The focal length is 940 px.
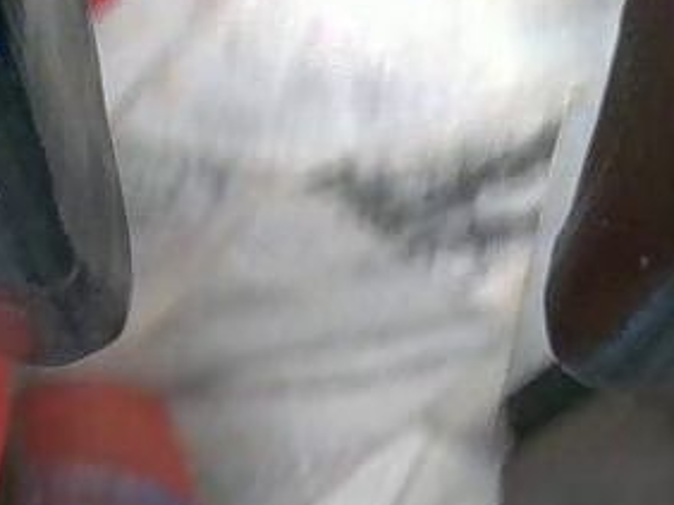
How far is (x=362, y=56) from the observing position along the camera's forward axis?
2.292 ft

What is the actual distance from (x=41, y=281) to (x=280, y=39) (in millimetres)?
626

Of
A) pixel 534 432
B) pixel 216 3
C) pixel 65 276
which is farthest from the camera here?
pixel 534 432

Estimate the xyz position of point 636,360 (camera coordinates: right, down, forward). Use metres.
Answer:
(0.028, 0.010, 0.089)

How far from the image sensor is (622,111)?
0.09 m

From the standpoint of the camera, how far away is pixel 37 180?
62 millimetres

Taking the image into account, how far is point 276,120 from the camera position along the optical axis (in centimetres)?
71.4

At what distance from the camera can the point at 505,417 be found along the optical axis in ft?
3.02

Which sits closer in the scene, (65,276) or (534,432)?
(65,276)

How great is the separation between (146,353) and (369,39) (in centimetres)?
32.8

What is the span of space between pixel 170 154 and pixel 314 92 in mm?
116

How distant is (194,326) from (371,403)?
200mm

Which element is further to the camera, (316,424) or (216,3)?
(316,424)

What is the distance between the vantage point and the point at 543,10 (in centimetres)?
70.5

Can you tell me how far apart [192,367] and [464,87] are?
0.34 metres

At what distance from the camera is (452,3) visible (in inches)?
27.11

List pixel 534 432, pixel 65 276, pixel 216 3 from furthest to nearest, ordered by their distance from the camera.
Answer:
pixel 534 432
pixel 216 3
pixel 65 276

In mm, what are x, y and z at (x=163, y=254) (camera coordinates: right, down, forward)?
(-142, 3, 763)

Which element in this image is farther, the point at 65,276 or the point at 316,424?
the point at 316,424

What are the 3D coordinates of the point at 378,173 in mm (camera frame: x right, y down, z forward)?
(32, -61, 761)

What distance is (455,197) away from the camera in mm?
791

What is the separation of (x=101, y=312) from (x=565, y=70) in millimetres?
698

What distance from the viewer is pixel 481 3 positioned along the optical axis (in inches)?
27.28
